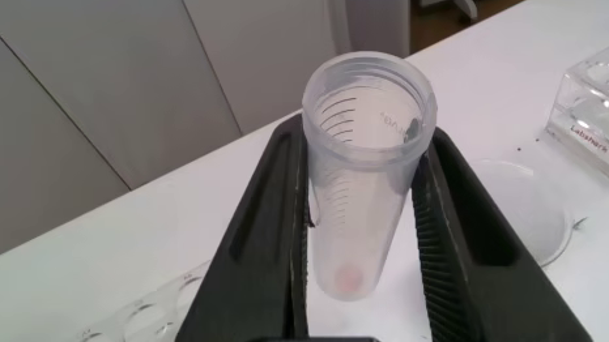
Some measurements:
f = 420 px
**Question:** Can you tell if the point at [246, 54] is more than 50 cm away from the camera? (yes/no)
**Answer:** yes

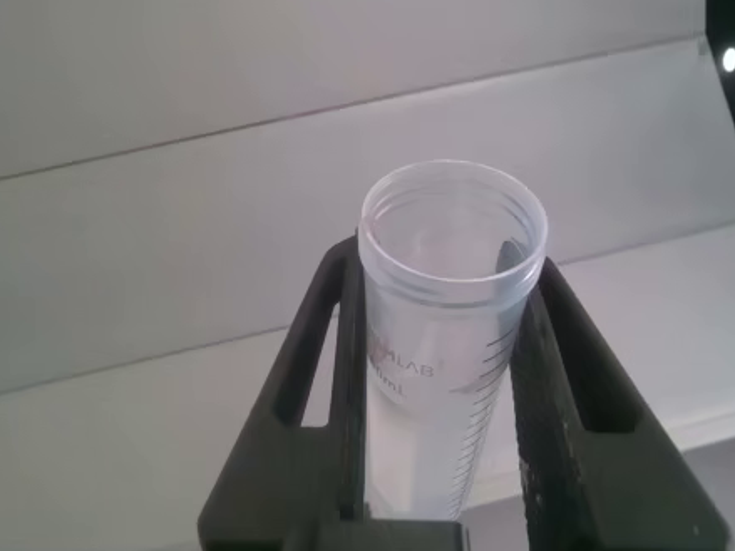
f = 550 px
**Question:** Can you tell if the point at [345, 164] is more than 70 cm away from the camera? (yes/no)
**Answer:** yes

